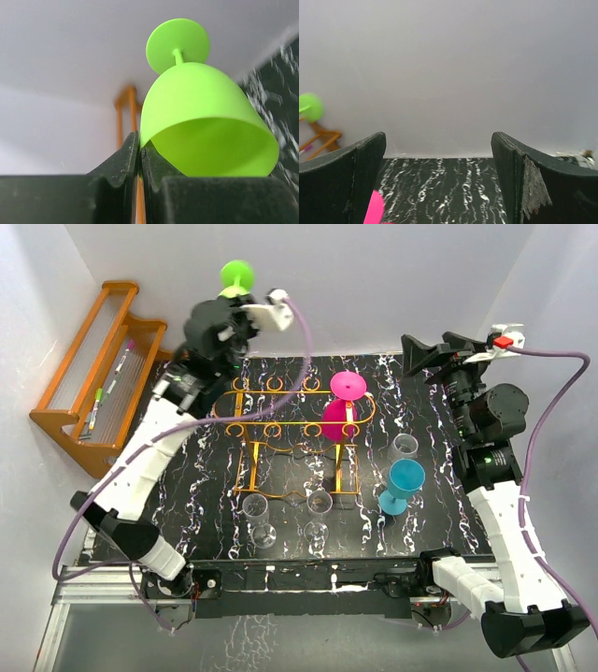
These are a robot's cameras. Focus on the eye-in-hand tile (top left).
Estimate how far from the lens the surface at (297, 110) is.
That's 48.9 centimeters.
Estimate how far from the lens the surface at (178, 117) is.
That's 11.1 centimeters.
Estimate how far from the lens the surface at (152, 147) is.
That's 11.3 centimeters.
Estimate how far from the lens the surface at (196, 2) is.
That's 45.3 centimeters.
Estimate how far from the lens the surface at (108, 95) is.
That's 63.3 centimeters.
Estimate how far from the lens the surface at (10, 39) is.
That's 44.1 centimeters.
